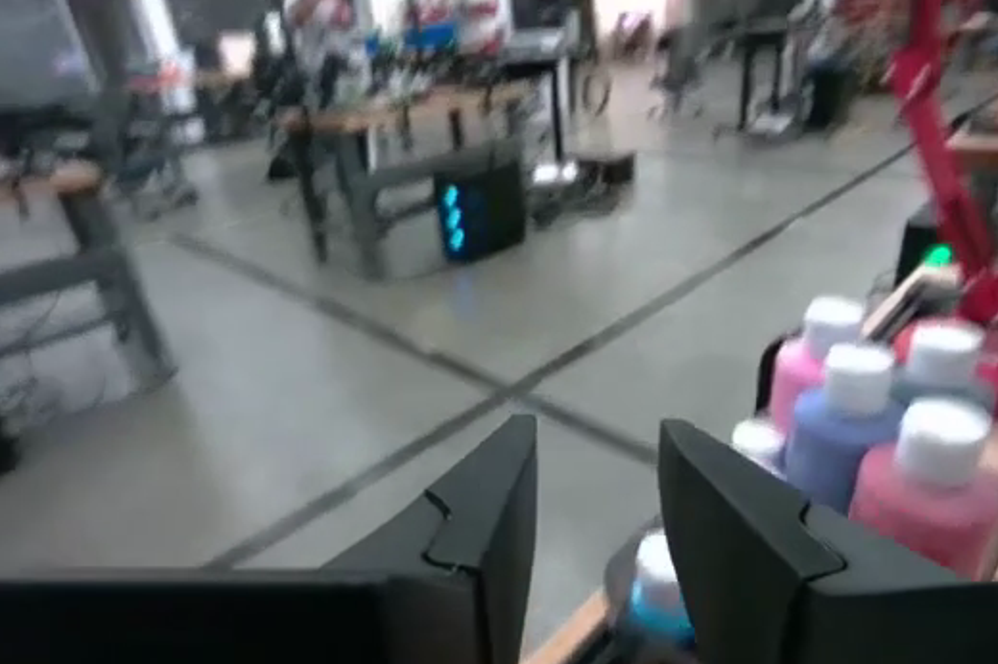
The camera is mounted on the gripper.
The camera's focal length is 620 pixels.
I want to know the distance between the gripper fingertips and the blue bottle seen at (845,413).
20.8 centimetres away.
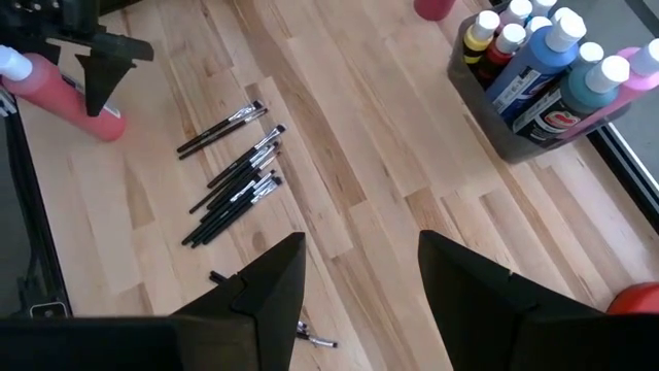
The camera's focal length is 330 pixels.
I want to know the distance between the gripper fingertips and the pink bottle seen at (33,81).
42.5 centimetres away.
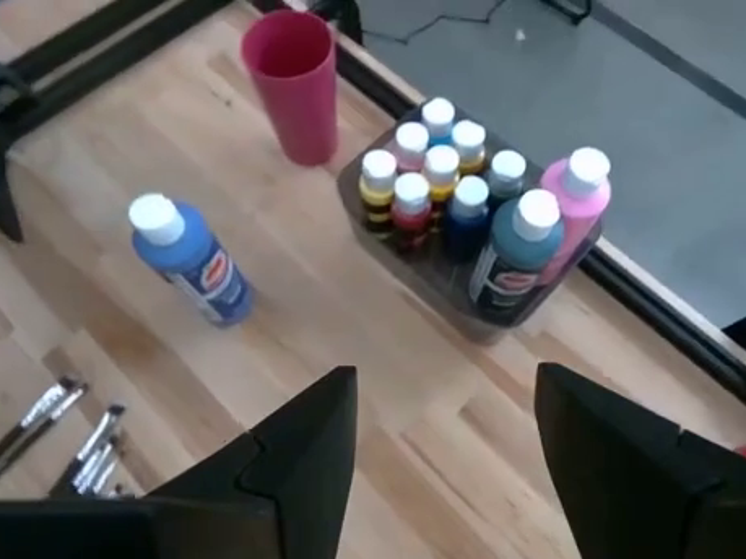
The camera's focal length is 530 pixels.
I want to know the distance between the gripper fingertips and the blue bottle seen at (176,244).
29.3 centimetres away.
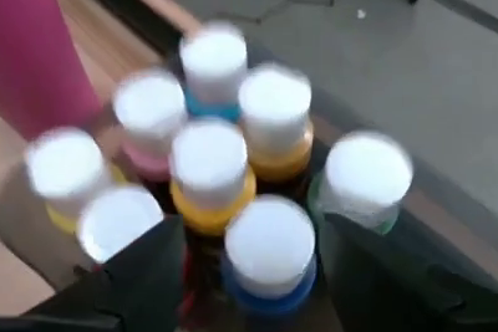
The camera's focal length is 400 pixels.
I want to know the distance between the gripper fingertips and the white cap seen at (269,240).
1.5 centimetres away.
